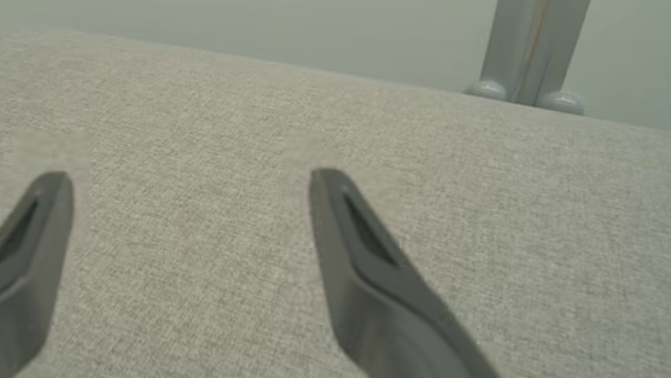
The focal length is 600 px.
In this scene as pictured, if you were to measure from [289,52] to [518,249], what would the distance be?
1.579ft

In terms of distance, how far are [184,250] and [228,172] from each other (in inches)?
2.11

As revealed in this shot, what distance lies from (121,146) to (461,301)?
0.160 metres

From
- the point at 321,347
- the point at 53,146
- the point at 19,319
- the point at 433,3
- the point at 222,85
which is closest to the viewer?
the point at 19,319

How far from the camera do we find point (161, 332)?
0.189 m

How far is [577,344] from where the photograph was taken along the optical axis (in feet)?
0.686

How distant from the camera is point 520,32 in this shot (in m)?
0.609

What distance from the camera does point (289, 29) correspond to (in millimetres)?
661

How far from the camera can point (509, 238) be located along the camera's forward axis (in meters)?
0.247

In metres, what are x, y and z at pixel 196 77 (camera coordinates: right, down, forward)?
(-0.080, -0.065, 0.343)

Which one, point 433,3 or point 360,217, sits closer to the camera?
point 360,217

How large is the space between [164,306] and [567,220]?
0.158 metres

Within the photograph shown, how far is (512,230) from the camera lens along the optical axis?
0.252 metres

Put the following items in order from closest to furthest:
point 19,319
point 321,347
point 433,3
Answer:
point 19,319
point 321,347
point 433,3

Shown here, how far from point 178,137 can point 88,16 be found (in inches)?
21.18

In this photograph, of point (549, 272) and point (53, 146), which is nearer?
point (549, 272)

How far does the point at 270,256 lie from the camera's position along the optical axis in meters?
0.222

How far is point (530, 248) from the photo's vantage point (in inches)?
9.58

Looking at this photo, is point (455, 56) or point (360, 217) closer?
point (360, 217)

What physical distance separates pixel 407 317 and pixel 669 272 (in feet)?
0.624

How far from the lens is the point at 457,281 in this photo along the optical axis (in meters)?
0.224

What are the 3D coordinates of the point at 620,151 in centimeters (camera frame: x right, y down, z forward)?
(12.7, -1.8, 31.5)

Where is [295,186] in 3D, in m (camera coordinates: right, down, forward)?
(-0.017, -0.001, 0.258)
